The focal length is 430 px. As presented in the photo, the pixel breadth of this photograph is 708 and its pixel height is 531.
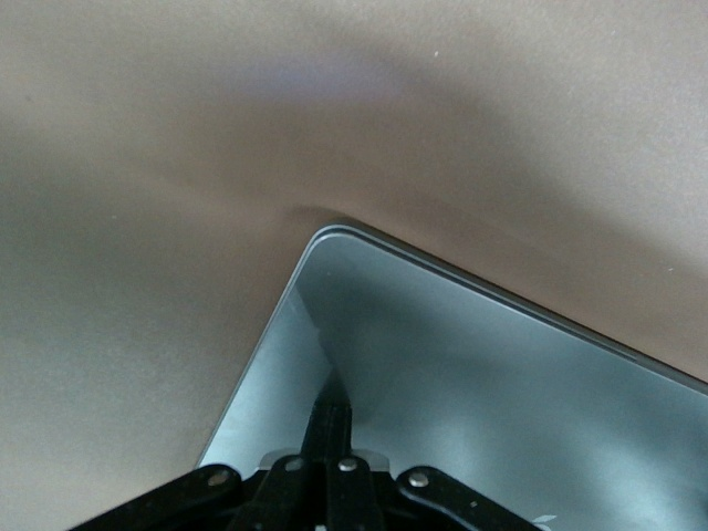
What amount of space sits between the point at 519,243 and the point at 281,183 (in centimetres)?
7.9

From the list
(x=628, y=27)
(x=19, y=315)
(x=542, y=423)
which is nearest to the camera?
(x=628, y=27)

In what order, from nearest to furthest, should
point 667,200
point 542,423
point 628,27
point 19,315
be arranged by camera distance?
point 628,27 → point 667,200 → point 19,315 → point 542,423

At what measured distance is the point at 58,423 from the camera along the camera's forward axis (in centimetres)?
18.4

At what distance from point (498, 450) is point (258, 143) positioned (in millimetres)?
160

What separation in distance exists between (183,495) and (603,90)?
0.152 m

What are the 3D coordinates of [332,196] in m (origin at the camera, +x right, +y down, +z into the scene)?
(-0.008, -0.023, 0.132)

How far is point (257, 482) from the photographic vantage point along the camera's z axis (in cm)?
11.8

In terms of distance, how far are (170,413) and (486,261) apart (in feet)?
0.471

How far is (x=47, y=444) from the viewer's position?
0.630ft

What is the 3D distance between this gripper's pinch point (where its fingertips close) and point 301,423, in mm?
20

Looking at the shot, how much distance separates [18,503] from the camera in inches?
8.46

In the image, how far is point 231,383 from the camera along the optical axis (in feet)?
0.569

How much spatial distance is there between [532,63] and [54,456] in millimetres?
248

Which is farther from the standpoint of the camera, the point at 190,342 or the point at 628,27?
the point at 190,342

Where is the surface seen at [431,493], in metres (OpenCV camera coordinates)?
(0.018, 0.054, 0.104)

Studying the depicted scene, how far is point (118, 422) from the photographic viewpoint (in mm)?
184

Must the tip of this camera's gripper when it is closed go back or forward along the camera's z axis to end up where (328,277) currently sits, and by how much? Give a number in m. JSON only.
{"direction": "back", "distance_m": 0.022}

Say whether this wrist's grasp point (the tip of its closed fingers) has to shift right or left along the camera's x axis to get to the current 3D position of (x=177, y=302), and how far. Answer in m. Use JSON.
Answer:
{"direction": "left", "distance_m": 0.054}

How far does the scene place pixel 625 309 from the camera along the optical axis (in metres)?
0.156

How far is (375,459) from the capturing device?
0.177 meters

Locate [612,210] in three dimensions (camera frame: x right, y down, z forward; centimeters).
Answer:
(8.1, -1.9, 13.6)

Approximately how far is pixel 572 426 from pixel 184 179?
0.584 feet

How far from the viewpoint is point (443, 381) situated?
16.6cm

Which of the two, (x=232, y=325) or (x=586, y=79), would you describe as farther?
(x=232, y=325)

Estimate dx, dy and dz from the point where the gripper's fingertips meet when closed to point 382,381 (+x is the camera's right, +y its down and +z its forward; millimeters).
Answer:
(20, -19, 2)

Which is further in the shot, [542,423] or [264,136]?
[542,423]
